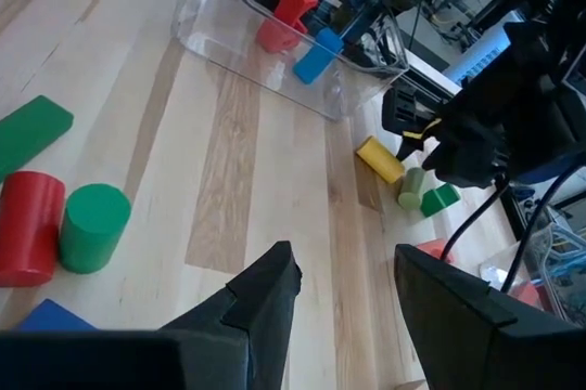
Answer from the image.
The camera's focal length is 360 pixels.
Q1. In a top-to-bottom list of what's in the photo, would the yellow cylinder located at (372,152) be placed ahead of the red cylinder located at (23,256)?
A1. yes

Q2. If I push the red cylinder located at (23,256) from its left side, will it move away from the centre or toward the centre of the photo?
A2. toward the centre

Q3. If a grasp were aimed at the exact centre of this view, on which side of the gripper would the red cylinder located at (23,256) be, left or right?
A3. left

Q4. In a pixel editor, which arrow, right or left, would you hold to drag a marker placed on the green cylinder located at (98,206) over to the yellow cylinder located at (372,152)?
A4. right

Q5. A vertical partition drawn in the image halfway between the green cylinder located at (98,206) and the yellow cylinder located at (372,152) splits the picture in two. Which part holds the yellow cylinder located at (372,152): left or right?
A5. right

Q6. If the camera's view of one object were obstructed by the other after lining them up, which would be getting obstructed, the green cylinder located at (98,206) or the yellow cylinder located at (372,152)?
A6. the yellow cylinder

